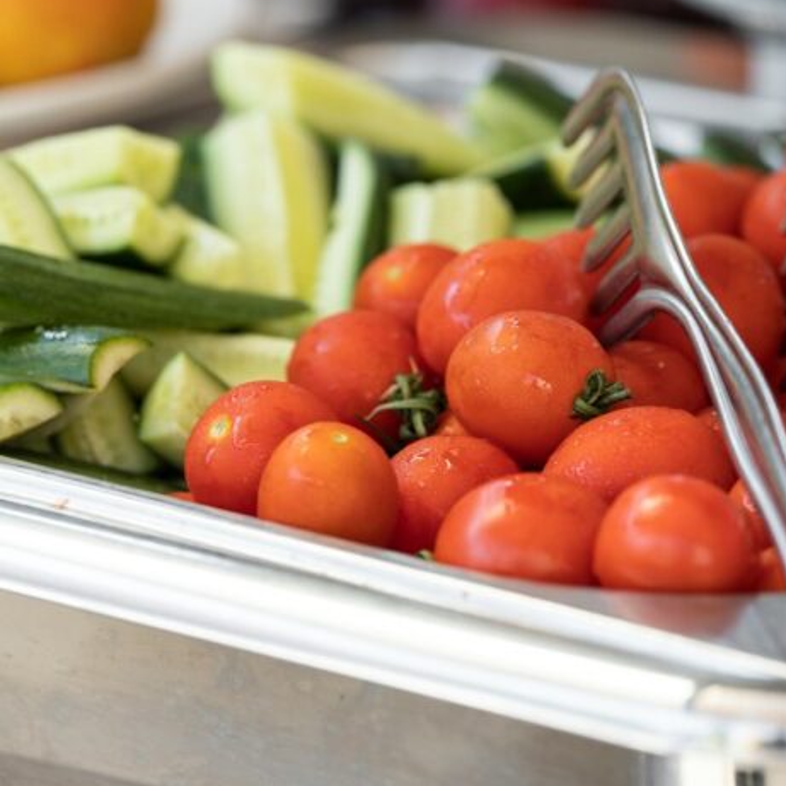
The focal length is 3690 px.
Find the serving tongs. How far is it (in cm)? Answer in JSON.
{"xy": [742, 387], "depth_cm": 83.0}
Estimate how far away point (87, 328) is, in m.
0.942
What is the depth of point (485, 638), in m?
0.776
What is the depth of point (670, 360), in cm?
90.2
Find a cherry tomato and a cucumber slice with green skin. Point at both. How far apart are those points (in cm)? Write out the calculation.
Cherry tomato: at (641, 450), depth ≈ 84.3 cm
Cucumber slice with green skin: at (335, 103), depth ≈ 113.7 cm
Gap in the image plane ≈ 12.6 cm
Depth gap = 113.7 − 84.3 = 29.4 cm
Distance = √(gap in the image plane² + depth gap²) = √(12.6² + 29.4²) = 32.0 cm
